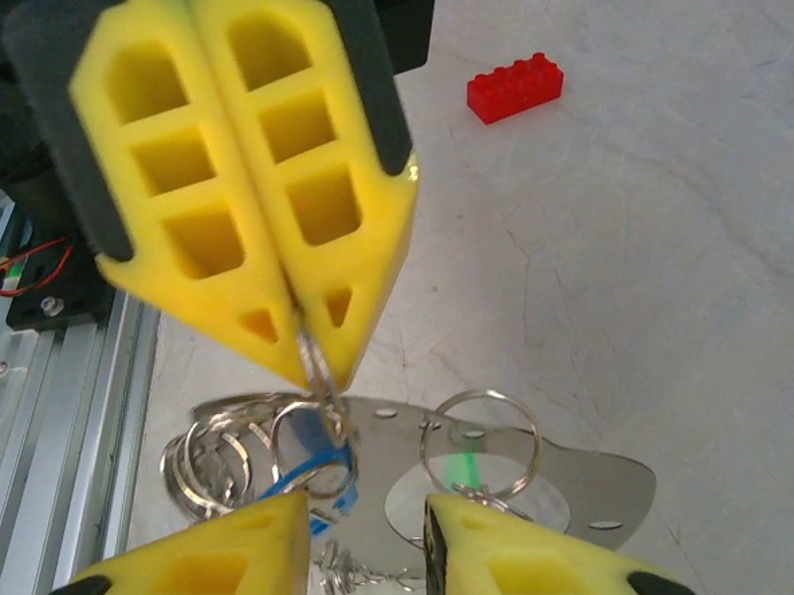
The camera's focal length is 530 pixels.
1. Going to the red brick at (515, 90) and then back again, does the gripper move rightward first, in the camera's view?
Yes.
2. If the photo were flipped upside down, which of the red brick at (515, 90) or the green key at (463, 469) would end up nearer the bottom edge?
The red brick.
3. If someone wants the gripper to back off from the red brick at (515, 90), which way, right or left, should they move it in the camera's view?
Left.
